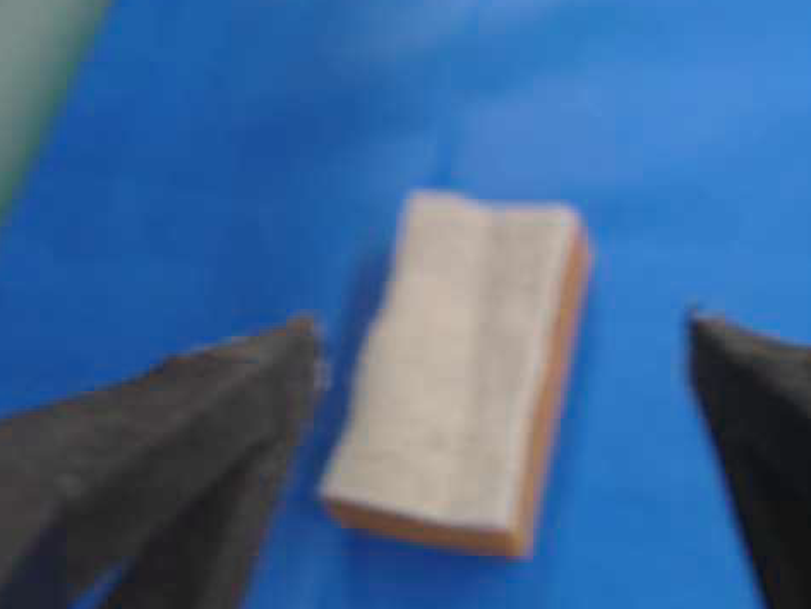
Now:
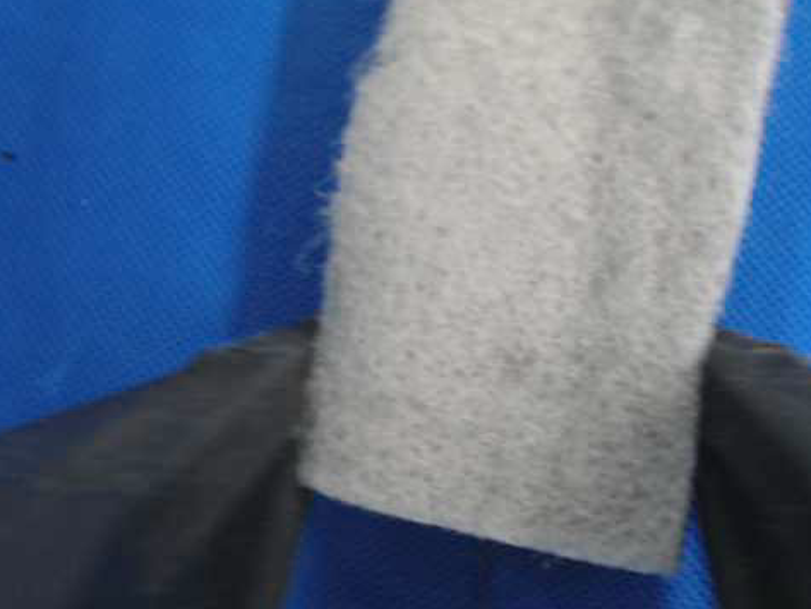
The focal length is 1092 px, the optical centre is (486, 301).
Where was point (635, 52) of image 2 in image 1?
[473, 351]
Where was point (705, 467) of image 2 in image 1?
on the gripper
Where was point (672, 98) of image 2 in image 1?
[487, 368]
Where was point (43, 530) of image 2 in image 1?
on the gripper
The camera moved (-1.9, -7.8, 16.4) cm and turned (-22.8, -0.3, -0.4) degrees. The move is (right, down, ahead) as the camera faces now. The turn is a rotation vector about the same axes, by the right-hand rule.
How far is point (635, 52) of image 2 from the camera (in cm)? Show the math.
Same point in image 1: (473, 351)
Lens distortion: small
Without the rotation = (473, 351) rotated by (22.8, 0.3, 0.4) degrees = (479, -100)
Parallax in x = 479 - 635 = -156 px
Pixels from centre = 479 - 486 = -7 px
Depth = (focal length * move right - pixels from centre * move ahead) / parallax = (1092 * (-1.9) - (-7) * 16.4) / (-156) = (-2074.8 - (-114.8)) / (-156) = -1960 / (-156) = 12.6 cm
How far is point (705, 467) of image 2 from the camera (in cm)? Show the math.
Same point in image 1: it moves with the camera, so can't triangulate
Depth ≈ 14.7 cm
